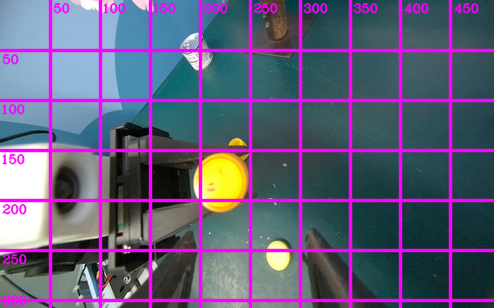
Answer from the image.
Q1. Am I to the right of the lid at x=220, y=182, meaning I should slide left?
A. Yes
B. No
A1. A

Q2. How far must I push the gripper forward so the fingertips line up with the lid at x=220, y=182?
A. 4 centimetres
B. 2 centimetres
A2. B

